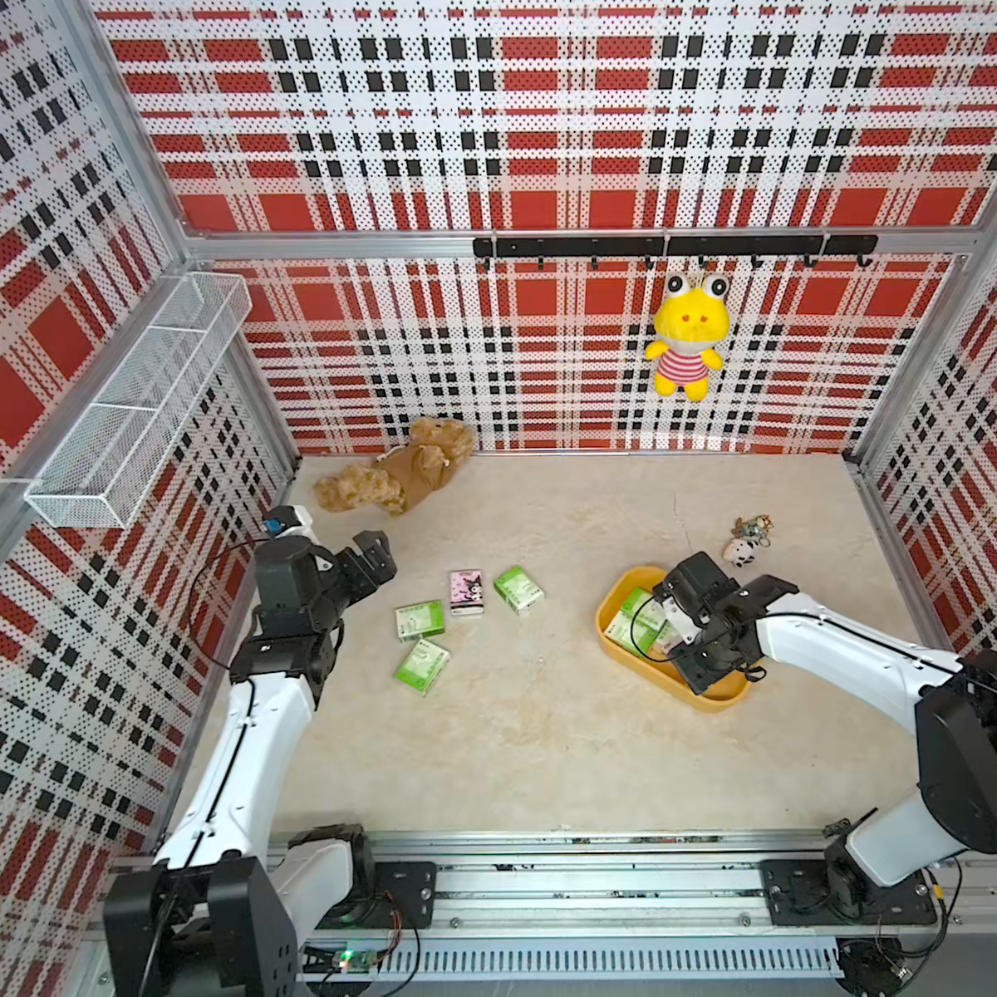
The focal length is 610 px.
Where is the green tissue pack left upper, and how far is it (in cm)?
(422, 619), 97.3 cm
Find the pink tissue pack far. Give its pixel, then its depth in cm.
(466, 587), 101.3 cm
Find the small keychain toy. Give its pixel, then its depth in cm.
(739, 549), 106.9 cm
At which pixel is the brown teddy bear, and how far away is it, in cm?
(435, 449), 106.9 cm
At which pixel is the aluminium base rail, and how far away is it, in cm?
(541, 912), 74.4 cm
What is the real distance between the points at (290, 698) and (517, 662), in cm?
45.9
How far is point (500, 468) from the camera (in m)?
1.24
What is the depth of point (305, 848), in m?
0.64
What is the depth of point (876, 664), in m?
0.51
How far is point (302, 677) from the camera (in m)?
0.56
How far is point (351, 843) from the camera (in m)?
0.66
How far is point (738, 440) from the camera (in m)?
1.27
